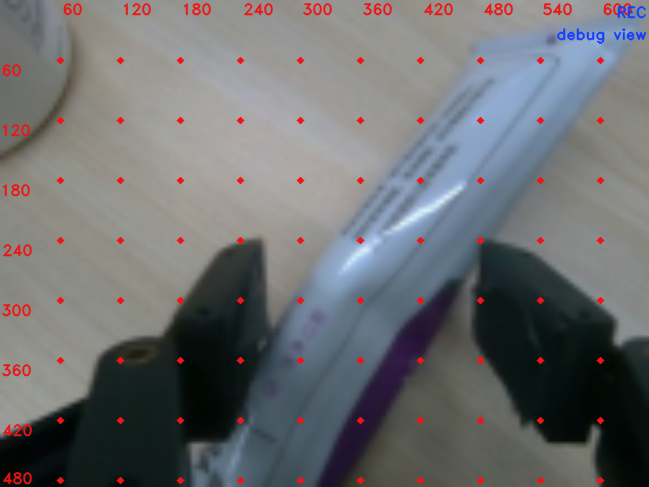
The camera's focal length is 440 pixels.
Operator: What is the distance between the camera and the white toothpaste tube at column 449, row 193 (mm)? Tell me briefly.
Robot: Around 100 mm.
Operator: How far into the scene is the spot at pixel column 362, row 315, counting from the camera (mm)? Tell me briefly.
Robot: Estimated at 98 mm.
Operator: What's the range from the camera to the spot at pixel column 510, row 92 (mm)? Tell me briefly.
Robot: 106 mm from the camera.
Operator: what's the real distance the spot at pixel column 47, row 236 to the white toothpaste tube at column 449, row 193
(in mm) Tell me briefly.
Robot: ~120 mm
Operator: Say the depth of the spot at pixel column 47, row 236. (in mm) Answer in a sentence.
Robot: Its depth is about 137 mm.
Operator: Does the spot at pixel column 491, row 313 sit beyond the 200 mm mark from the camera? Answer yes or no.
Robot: No
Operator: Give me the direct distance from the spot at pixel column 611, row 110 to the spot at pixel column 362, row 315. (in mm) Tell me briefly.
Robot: Best guess: 106 mm.
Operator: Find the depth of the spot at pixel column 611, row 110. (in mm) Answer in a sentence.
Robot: I'd say 135 mm.
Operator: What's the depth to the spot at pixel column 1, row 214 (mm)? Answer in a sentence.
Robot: That's 139 mm.
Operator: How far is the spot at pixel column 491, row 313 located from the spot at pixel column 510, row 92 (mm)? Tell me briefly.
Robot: About 55 mm.
